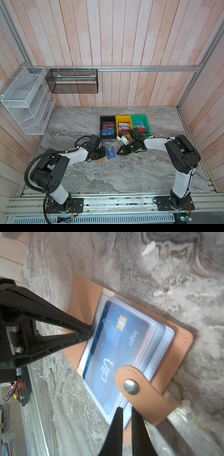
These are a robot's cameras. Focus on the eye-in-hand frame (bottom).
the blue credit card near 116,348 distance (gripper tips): 5 centimetres
